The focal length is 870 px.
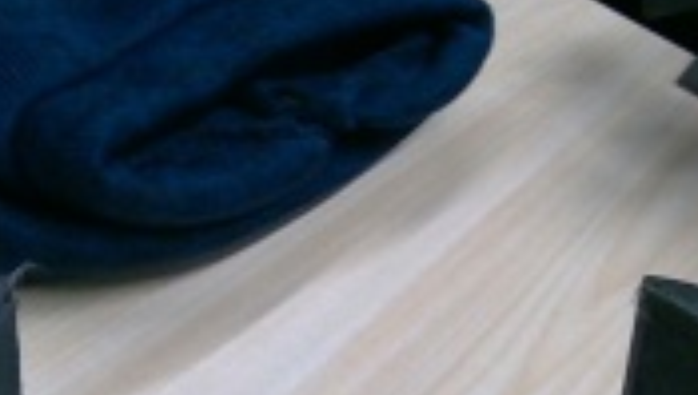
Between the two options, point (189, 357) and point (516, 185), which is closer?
point (189, 357)

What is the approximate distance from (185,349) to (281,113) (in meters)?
0.064

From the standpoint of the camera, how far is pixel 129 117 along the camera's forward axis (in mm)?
172

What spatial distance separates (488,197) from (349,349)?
87 millimetres

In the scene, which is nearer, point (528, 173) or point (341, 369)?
point (341, 369)

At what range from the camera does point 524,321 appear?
23.2 cm

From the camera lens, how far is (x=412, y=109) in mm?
235

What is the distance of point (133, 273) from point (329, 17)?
8.5 cm

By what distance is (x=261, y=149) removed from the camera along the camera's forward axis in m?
0.199

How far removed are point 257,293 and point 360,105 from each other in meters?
0.054

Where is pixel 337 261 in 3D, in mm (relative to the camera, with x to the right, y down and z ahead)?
(-4, 17, 226)

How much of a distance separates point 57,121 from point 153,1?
6.4cm

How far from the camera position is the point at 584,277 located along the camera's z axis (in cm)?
25.5

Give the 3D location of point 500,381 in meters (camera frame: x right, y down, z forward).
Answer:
(0.036, 0.045, 0.212)

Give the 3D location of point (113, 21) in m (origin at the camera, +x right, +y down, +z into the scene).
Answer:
(-0.058, -0.043, 0.212)

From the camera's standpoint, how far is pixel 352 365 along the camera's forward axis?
200 mm

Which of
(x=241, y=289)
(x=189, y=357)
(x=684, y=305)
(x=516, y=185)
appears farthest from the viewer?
(x=516, y=185)

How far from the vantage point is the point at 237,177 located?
0.187 m

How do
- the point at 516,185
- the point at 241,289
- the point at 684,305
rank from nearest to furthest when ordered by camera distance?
the point at 684,305 → the point at 241,289 → the point at 516,185

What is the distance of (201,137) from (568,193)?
0.137 meters

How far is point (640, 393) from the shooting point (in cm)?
9.9

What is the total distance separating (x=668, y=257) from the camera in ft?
0.909
